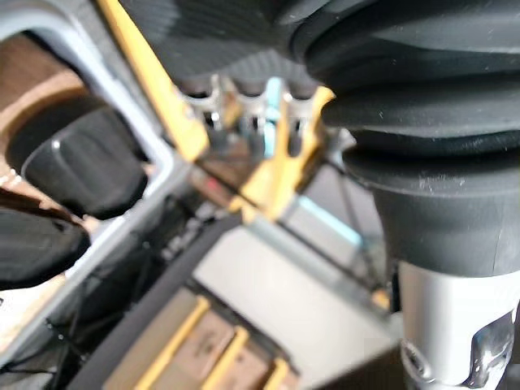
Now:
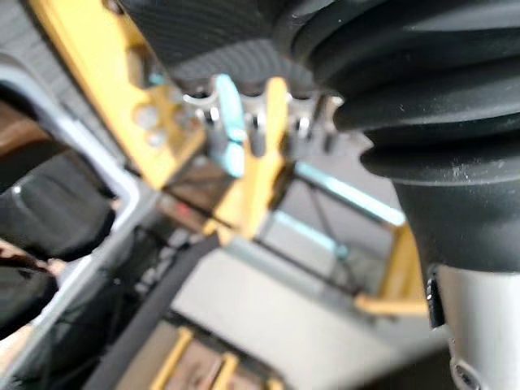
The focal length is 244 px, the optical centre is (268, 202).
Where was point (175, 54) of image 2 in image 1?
on the gripper
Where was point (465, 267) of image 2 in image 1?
on the gripper
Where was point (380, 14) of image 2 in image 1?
on the gripper
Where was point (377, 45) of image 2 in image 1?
on the gripper
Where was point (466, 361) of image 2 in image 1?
on the gripper
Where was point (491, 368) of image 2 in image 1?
on the gripper
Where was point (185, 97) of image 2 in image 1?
on the gripper
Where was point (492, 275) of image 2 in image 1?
on the gripper
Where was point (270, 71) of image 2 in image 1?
on the gripper
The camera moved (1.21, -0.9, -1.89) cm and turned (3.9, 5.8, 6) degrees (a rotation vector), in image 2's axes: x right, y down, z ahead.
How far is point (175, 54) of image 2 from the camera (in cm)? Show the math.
In image 1: it moves with the camera, so can't triangulate
Depth: about 8.8 cm
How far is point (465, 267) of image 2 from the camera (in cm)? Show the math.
In image 1: it moves with the camera, so can't triangulate
Depth: about 6.8 cm
